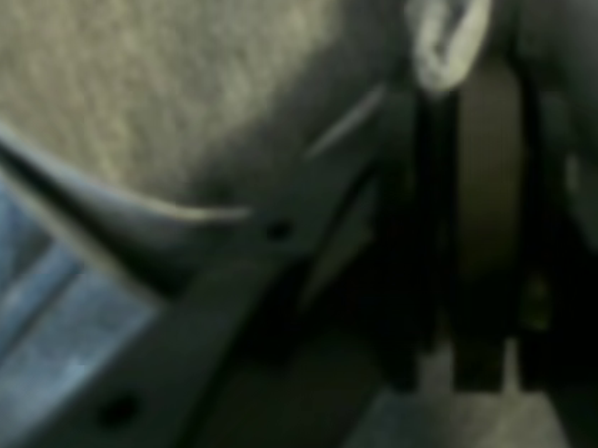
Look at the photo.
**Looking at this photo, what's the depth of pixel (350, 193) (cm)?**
~9.4 centimeters

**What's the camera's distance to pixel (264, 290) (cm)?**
~7.9 centimeters

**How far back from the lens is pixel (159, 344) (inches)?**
~2.9 inches

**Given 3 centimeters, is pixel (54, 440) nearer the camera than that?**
No

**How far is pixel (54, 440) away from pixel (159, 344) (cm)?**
~1.2 centimeters

